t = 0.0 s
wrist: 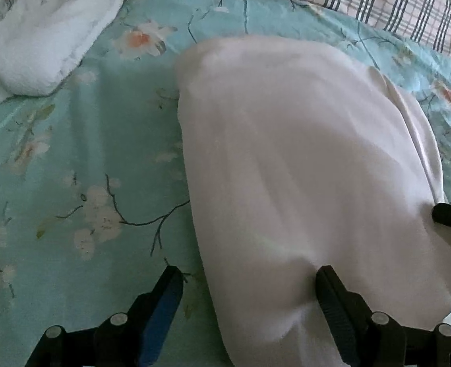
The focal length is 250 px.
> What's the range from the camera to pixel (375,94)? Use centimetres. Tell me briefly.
The distance from the camera to pixel (375,94) is 19.9 cm.
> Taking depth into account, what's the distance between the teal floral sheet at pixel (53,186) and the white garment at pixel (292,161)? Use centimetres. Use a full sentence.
Going straight from the teal floral sheet at pixel (53,186) to the white garment at pixel (292,161) covers 19.8 cm.
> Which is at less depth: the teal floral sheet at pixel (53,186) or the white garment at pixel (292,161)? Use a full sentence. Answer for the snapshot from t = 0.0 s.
Of the teal floral sheet at pixel (53,186) and the white garment at pixel (292,161), the lower depth value goes to the white garment.
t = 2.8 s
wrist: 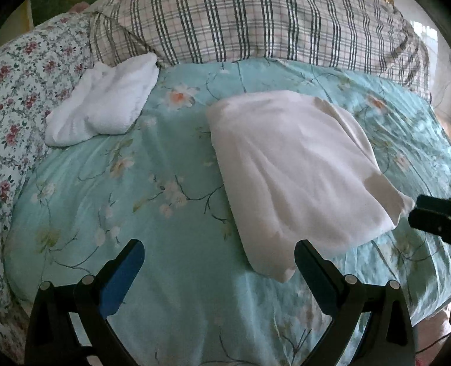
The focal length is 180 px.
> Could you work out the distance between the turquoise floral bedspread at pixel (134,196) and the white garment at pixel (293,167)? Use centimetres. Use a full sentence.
From the turquoise floral bedspread at pixel (134,196) to the white garment at pixel (293,167) it is 22.4 cm.
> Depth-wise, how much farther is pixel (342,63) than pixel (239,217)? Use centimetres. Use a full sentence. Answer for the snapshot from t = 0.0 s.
Behind pixel (239,217), at a greater camera distance, sits pixel (342,63), by 9.3 cm.
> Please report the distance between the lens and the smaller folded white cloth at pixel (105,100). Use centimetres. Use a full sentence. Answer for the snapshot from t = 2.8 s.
The range from the camera to the smaller folded white cloth at pixel (105,100) is 33.8 cm.
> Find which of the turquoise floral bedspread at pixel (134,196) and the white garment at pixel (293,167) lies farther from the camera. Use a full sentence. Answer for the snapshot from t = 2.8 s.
Given the turquoise floral bedspread at pixel (134,196) and the white garment at pixel (293,167), the farther one from the lens is the turquoise floral bedspread.
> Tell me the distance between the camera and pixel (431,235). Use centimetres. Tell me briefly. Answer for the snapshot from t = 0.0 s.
The camera's distance to pixel (431,235) comes out to 14.1 cm.
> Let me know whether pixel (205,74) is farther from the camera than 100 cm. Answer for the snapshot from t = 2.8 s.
no
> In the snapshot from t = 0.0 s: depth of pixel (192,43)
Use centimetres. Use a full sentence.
Seen from the camera, pixel (192,43) lies at a depth of 32.6 cm.
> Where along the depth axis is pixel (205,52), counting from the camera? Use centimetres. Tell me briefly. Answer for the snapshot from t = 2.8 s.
The camera's distance to pixel (205,52) comes out to 46.3 cm.
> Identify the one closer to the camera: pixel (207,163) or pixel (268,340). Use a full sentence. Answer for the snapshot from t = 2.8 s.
Between pixel (207,163) and pixel (268,340), the one that comes first in depth is pixel (268,340).
